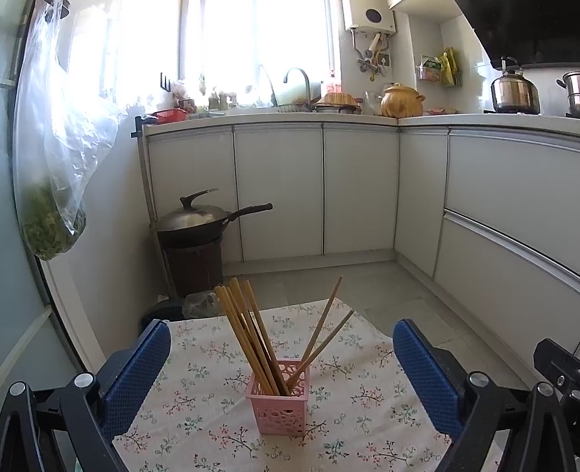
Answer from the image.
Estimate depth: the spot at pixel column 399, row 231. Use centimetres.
135.7 centimetres.

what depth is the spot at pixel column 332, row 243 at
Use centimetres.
137.1 centimetres.

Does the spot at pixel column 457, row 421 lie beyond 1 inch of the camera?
Yes.

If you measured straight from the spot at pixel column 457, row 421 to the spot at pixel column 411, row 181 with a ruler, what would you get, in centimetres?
129.2 centimetres.

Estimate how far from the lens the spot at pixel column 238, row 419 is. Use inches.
13.7 inches.

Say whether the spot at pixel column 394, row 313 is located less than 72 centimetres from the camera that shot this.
No.

